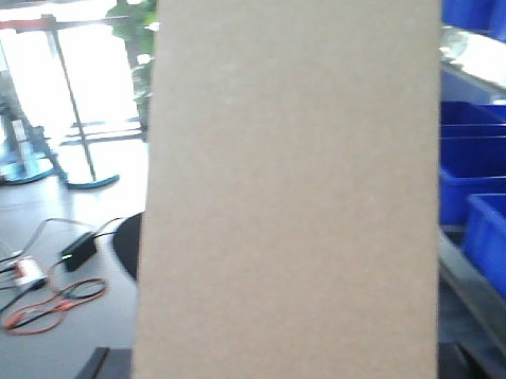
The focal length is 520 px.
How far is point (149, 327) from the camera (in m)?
0.080
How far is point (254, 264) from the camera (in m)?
0.081
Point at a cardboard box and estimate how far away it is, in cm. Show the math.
Position in the image: (285, 234)
Opposite edges: (141, 252), (436, 255)
Size in pixels = sqrt((436 - 141)^2 + (255 - 252)^2) = 295 px
True size ≈ 4.6 cm
Depth = focal length * true size / size in pixels = 520 * 4.6 / 295 = 8.1 cm
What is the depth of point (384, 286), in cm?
8.1
